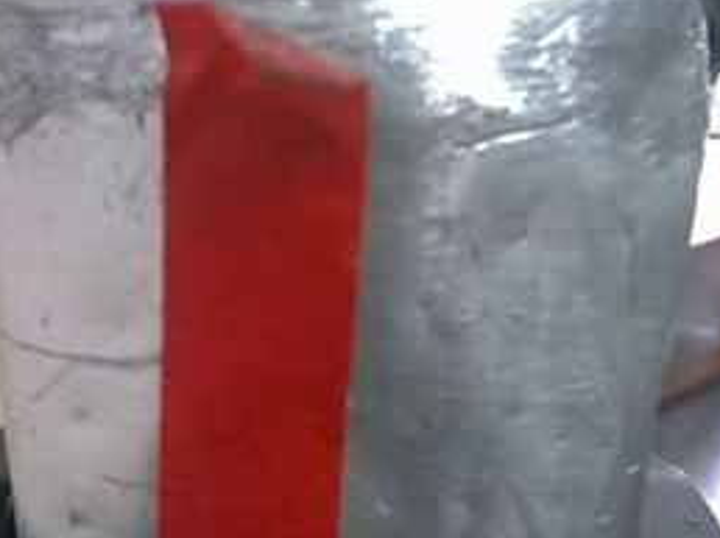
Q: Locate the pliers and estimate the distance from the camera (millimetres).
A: The camera can't see the pliers from here.
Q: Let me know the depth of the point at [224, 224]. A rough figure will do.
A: 56 millimeters
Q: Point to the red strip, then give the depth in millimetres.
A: [252, 522], 57 millimeters
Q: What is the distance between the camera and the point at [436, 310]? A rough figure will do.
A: 57 millimeters
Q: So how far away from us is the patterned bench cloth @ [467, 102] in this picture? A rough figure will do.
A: I can't see the patterned bench cloth here.
